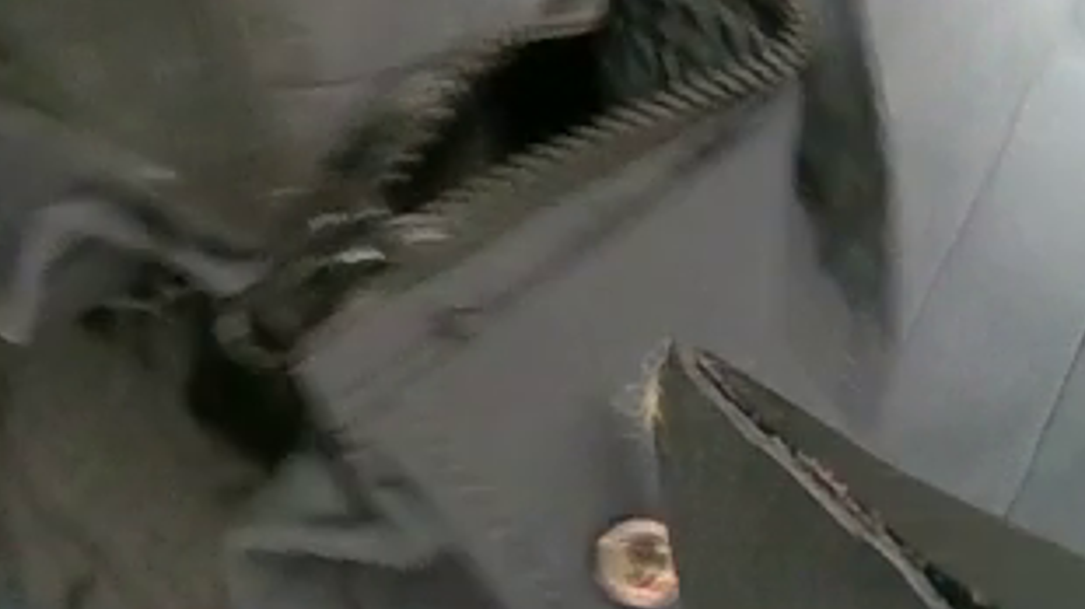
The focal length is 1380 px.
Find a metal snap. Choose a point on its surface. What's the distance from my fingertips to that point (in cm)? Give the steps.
Where the fingertips would meet: at (285, 380), depth ≈ 14.9 cm
Metal snap: at (631, 568), depth ≈ 17.0 cm
Ahead = object depth − fingertip depth = 17.0 − 14.9 = 2.1 cm
Right of the fingertips ≈ 4.2 cm
Down from the fingertips ≈ 2.6 cm
Straight-line distance = √(ahead² + right² + down²) = √(2.1² + 4.2² + 2.6²) = 5.4 cm
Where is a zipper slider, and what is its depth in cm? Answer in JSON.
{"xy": [337, 260], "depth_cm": 17.2}
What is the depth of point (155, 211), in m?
0.173
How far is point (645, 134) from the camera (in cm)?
18.6
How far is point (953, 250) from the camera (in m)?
0.309
